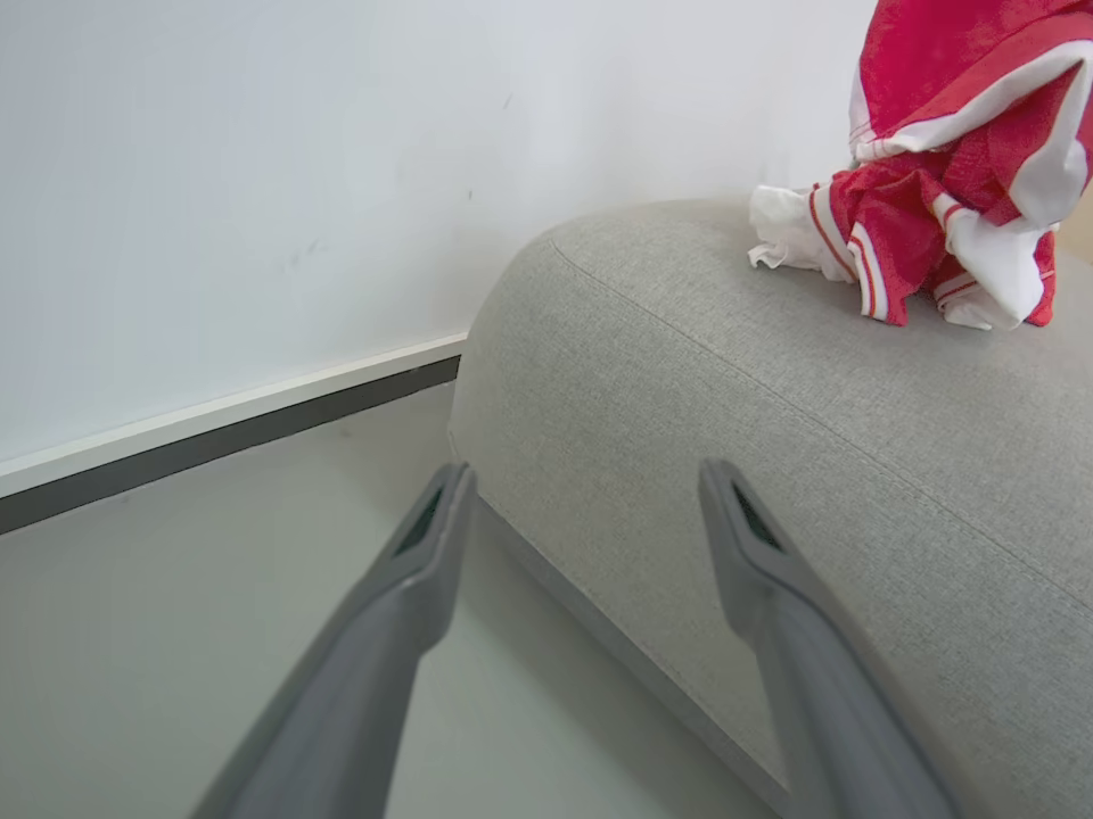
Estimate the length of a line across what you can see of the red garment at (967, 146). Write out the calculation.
Physical size ≈ 13.7 cm
Edges: (850, 106), (1083, 186)
Size in pixels = √((1083 - 850)² + (186 - 106)²) = 246 px
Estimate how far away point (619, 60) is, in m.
0.657
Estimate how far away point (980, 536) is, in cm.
28.1
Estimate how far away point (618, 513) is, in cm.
38.5
